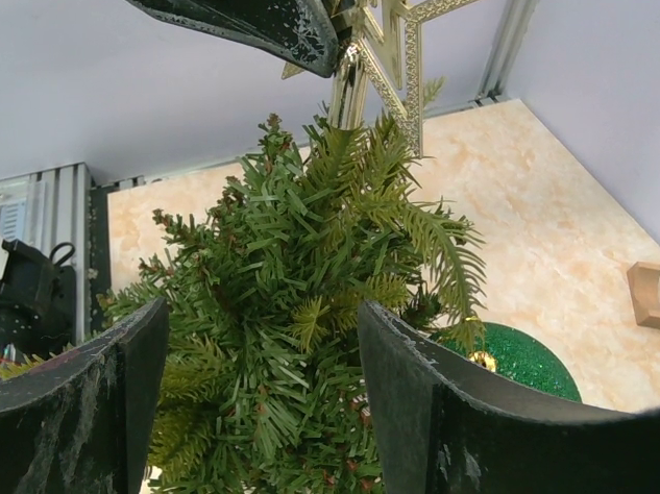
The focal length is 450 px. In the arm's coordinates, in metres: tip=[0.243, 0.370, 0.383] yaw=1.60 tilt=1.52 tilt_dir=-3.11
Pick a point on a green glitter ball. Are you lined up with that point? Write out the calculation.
Green glitter ball: pixel (530, 365)
Going straight down, the gripper lands at: (270, 379)
Offset right in the picture ≈ 0.108 m
Offset up in the picture ≈ -0.001 m
Picture right, in the arm's axes = (cos(yaw), sin(yaw)) = (cos(1.60), sin(1.60)) = (-0.029, 1.000)
Picture up, in the arm's axes = (-sin(yaw), cos(yaw)) = (-1.000, -0.029)
Move = offset right × picture right + offset up × picture up = 0.108 × (-0.029, 1.000) + (-0.001) × (-1.000, -0.029) = (-0.002, 0.108) m
Target = tip + move = (0.243, 0.370) + (-0.002, 0.108) = (0.241, 0.478) m
Distance to move = √((-0.002)² + 0.108²) = 0.108 m
Lined up (within 0.02 m)? 0.108 ≥ 0.02, so no
